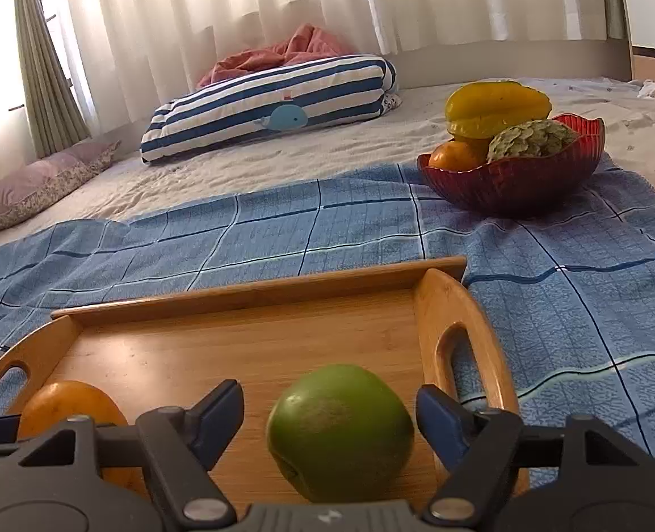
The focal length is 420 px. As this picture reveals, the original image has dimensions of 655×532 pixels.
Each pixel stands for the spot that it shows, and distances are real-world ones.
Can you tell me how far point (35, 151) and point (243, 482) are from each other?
5.973 ft

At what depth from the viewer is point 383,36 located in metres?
1.344

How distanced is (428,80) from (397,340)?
1410 mm

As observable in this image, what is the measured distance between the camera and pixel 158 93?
152.5 cm

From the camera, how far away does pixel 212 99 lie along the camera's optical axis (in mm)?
1063

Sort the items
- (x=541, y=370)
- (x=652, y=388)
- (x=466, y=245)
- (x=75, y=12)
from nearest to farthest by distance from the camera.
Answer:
(x=652, y=388), (x=541, y=370), (x=466, y=245), (x=75, y=12)

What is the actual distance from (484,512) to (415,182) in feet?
1.627

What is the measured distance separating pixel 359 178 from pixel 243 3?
1.276 m

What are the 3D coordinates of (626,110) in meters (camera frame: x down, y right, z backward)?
(-0.343, 0.637, -0.697)

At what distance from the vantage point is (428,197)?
475 mm

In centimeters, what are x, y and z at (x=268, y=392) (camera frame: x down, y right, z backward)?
(7.4, -3.5, -24.1)

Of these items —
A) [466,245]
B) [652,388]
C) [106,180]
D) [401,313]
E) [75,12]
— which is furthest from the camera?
[75,12]

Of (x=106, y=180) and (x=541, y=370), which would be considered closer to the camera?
(x=541, y=370)

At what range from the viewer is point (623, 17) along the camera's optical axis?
107.1cm

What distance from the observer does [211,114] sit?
1.048 m

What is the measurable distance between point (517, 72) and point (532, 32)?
176 millimetres

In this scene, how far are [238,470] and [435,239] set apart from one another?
266 mm

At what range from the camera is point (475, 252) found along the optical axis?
0.334 meters

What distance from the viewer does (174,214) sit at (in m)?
0.574

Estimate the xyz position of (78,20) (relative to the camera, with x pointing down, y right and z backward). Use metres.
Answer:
(-1.084, -1.076, -1.376)

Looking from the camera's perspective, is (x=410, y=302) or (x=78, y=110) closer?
(x=410, y=302)

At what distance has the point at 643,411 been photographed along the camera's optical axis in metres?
0.159

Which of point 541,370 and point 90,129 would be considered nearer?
point 541,370
